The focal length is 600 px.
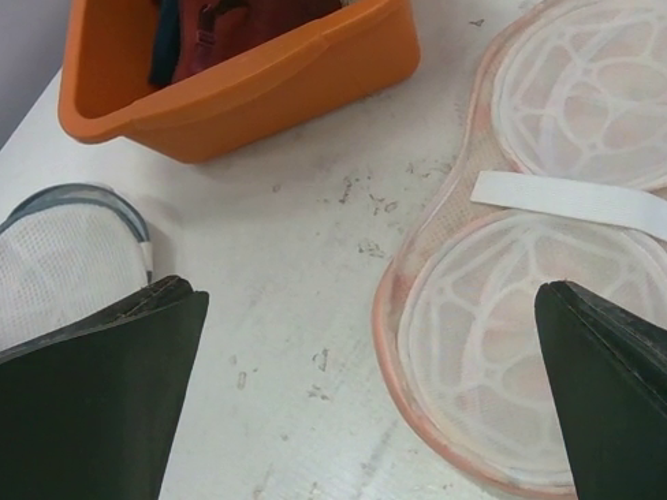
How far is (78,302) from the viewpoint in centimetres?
46.8

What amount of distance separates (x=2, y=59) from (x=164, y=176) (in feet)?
0.95

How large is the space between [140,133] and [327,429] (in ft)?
0.79

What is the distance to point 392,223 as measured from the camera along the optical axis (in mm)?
402

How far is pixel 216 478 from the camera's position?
1.281 feet

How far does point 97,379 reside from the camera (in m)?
0.10

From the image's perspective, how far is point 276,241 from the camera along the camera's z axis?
1.445 ft

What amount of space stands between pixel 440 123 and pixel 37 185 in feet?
1.35

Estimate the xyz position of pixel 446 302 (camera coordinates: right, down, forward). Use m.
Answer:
(0.067, 0.031, 0.347)

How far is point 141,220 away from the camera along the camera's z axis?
0.47 metres

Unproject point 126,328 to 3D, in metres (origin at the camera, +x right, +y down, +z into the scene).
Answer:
(-0.037, 0.014, 0.111)

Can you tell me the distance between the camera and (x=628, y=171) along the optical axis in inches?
12.72

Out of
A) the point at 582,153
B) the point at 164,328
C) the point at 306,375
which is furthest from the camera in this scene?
the point at 306,375

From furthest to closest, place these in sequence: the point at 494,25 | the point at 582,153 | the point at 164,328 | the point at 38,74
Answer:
the point at 38,74 → the point at 494,25 → the point at 582,153 → the point at 164,328

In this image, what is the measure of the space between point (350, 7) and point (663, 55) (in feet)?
0.64

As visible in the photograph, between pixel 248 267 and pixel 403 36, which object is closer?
pixel 403 36

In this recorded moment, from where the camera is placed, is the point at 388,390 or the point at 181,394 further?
the point at 388,390

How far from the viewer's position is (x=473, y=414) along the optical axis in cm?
31.5

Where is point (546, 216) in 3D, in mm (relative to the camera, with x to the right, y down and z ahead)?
(122, -19, 332)

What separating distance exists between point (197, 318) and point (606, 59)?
0.33 metres

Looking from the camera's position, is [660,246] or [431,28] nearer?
[660,246]

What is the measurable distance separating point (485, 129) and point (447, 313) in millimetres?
123

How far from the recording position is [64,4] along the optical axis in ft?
2.24
